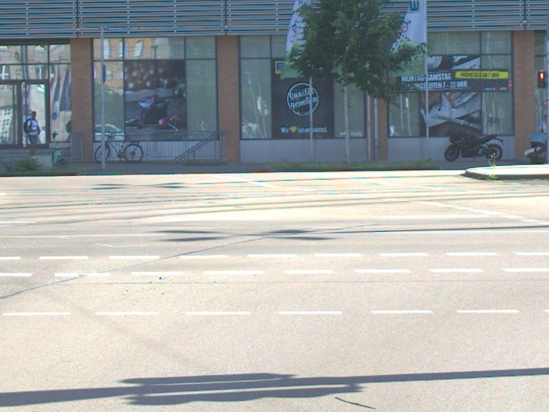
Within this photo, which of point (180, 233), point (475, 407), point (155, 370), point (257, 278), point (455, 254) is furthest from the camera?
point (180, 233)

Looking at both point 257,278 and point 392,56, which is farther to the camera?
point 392,56

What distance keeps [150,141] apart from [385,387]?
54.0 meters

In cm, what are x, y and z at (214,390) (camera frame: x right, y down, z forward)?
(-33, 103, 1038)

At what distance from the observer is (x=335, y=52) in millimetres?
57258

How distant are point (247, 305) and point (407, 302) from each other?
130 centimetres

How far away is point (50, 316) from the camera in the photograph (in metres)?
13.9

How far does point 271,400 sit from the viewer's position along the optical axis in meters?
10.0

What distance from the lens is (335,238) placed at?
70.1 feet

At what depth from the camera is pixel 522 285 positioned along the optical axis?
1629 cm

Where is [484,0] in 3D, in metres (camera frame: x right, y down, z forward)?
(7.51, -7.30, 65.75)

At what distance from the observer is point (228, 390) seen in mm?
10413

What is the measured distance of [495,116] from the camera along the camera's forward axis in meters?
66.5

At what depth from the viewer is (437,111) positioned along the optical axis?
66.5 m

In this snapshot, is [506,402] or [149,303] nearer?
[506,402]

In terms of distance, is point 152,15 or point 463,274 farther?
point 152,15

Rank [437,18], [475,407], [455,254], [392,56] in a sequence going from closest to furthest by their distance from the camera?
[475,407]
[455,254]
[392,56]
[437,18]

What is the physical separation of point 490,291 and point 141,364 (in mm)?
5132

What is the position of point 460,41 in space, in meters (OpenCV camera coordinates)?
(6.72, -5.91, 66.49)

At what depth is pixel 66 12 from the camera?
66.7 m

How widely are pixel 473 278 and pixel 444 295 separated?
140 cm

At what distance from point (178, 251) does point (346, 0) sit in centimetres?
3827

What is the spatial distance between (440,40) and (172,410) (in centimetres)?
5528
